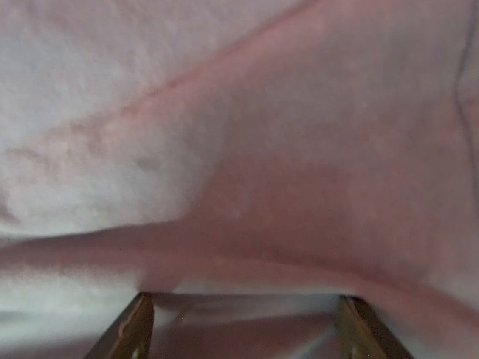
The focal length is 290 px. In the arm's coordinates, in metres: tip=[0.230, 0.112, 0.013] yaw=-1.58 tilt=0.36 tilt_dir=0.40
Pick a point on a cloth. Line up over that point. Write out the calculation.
Cloth: pixel (239, 106)
Spot straight below the gripper: (238, 305)
Offset right in the image ≈ -0.001 m
Offset up in the image ≈ 0.062 m
Image right, in the arm's axes = (cos(yaw), sin(yaw)) = (cos(-1.58), sin(-1.58)) = (-0.009, -1.000)
Image up, in the arm's axes = (-sin(yaw), cos(yaw)) = (1.000, -0.009)
Move = offset right × image right + offset up × image up = -0.001 × (-0.009, -1.000) + 0.062 × (1.000, -0.009) = (0.062, 0.000) m
Target = tip + move = (0.230, 0.112) + (0.062, 0.000) = (0.292, 0.112) m
Length of the move = √(0.062² + 0.000²) = 0.062 m
Already lined up (within 0.02 m)? 0.062 ≥ 0.02, so no
